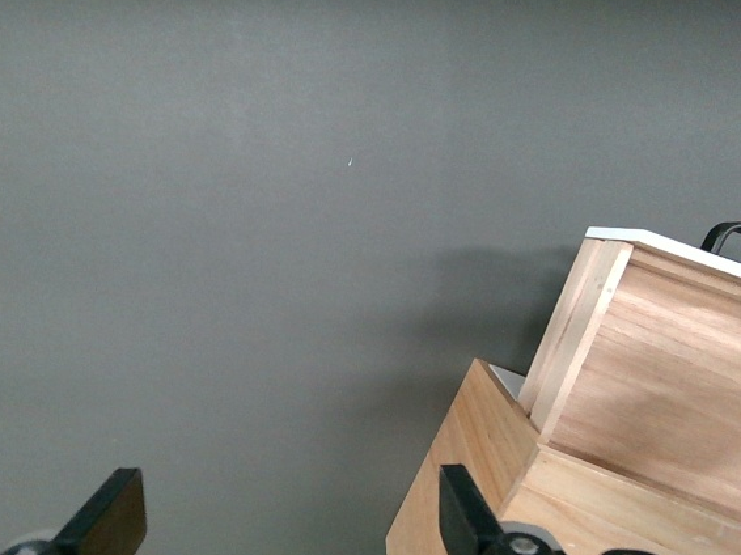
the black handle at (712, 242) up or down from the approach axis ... up
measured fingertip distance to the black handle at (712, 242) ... 39.0 cm
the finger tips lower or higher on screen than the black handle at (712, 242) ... lower
